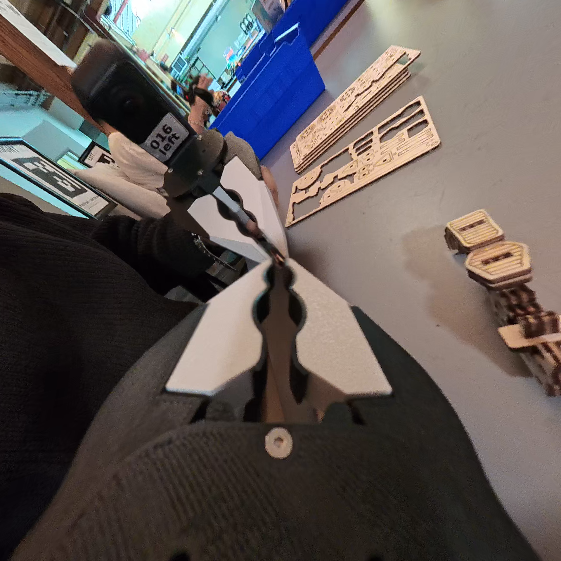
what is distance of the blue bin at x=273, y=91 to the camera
About 43.2 cm
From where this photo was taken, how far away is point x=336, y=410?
About 5.9 cm
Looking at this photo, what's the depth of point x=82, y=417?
About 19.9 cm
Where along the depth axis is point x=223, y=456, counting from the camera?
About 4.8 cm
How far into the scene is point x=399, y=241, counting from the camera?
About 17.3 cm
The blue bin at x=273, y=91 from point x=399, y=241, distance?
About 42.2 cm
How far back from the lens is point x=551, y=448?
About 8.5 cm
